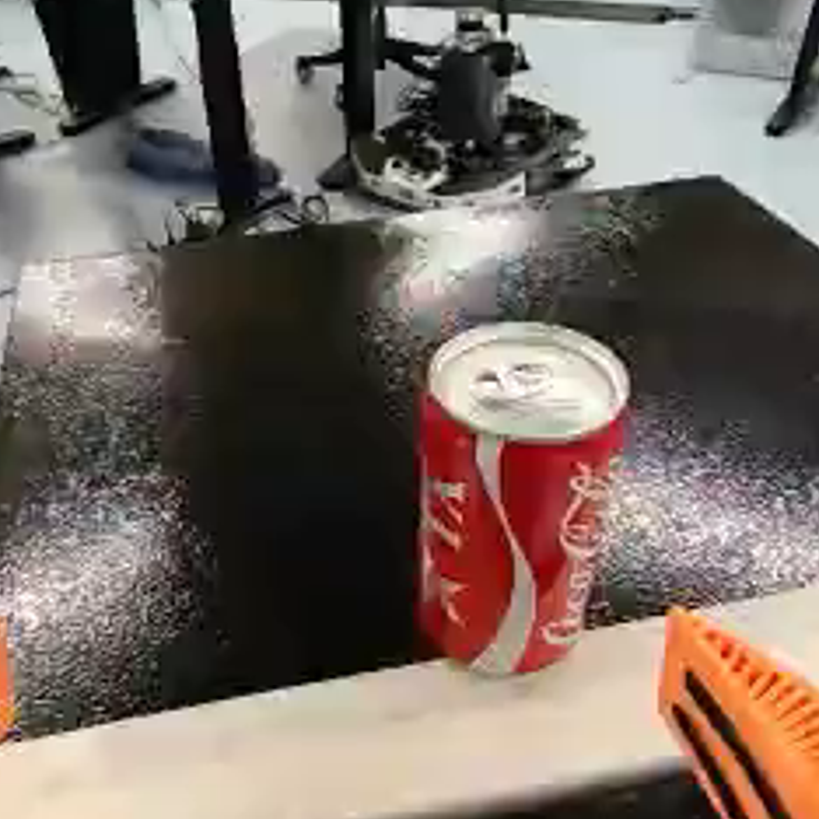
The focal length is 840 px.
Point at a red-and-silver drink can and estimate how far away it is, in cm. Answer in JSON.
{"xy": [523, 509], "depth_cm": 22.7}
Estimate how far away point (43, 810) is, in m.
0.244
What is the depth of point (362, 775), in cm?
24.9
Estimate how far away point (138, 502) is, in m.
0.344
